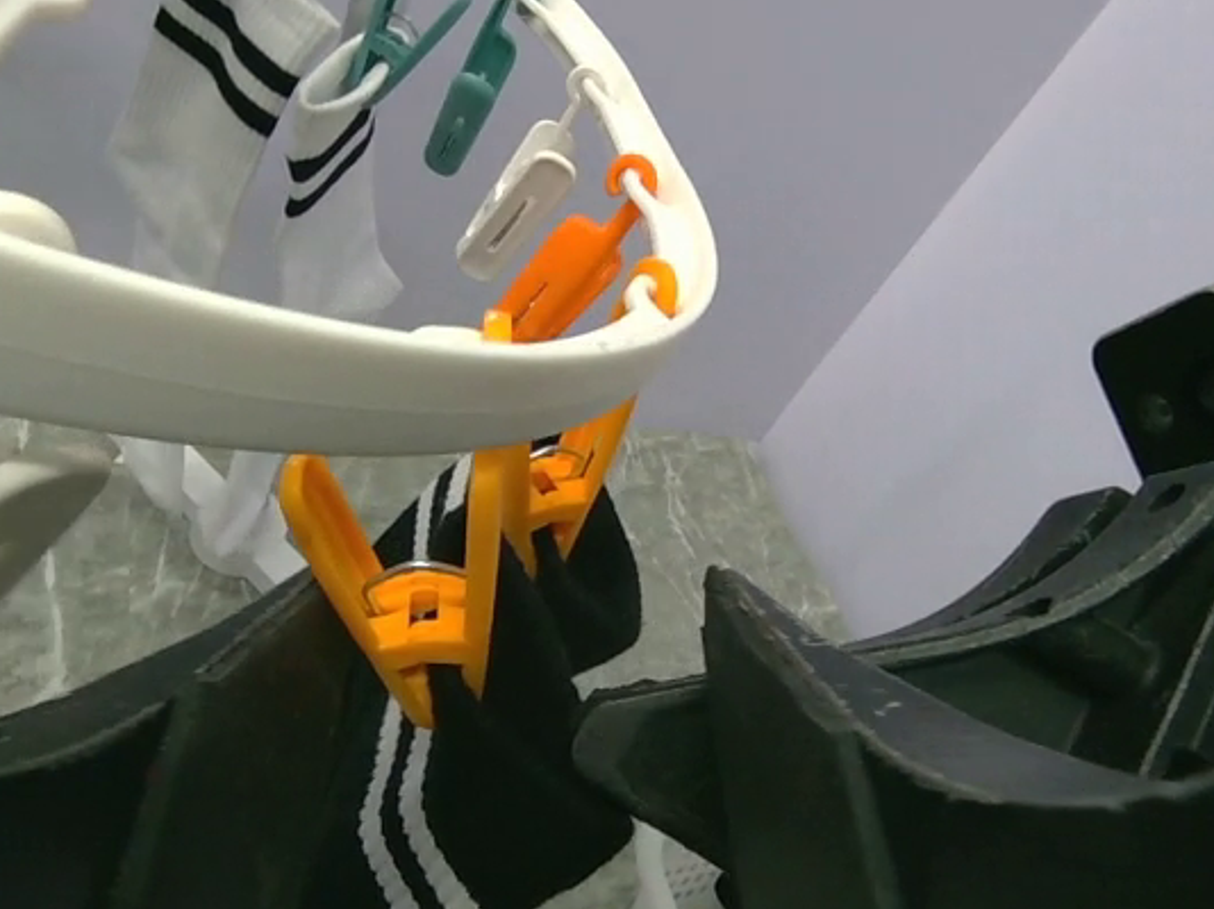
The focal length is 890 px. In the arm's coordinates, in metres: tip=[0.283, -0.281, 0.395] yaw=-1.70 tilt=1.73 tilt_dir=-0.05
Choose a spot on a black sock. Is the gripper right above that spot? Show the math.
Black sock: pixel (471, 823)
Going straight down, the gripper lands at: (527, 584)
Error right in the image ≈ 0.008 m (measured in the arm's xy plane; from this camera angle, the point appears left of the landing spot)
Error up in the image ≈ -0.022 m
Image right, in the arm's axes = (cos(yaw), sin(yaw)) = (cos(-1.70), sin(-1.70)) = (-0.129, -0.992)
Image up, in the arm's axes = (-sin(yaw), cos(yaw)) = (0.992, -0.129)
Move = error right × image right + error up × image up = 0.008 × (-0.129, -0.992) + (-0.022) × (0.992, -0.129) = (-0.023, -0.005) m
Goal = tip + move = (0.283, -0.281) + (-0.023, -0.005) = (0.260, -0.286) m
Length of the move = √((-0.023)² + (-0.005)²) = 0.024 m
Lined up (within 0.02 m)? 0.024 ≥ 0.02, so no
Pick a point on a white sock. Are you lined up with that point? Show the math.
White sock: pixel (335, 273)
Going straight down, the gripper lands at: (527, 584)
Error right in the image ≈ -0.054 m
Error up in the image ≈ 0.246 m
Image right, in the arm's axes = (cos(yaw), sin(yaw)) = (cos(-1.70), sin(-1.70)) = (-0.129, -0.992)
Image up, in the arm's axes = (-sin(yaw), cos(yaw)) = (0.992, -0.129)
Move = error right × image right + error up × image up = -0.054 × (-0.129, -0.992) + 0.246 × (0.992, -0.129) = (0.251, 0.022) m
Goal = tip + move = (0.283, -0.281) + (0.251, 0.022) = (0.534, -0.259) m
Length of the move = √(0.251² + 0.022²) = 0.252 m
Lined up (within 0.02 m)? 0.252 ≥ 0.02, so no
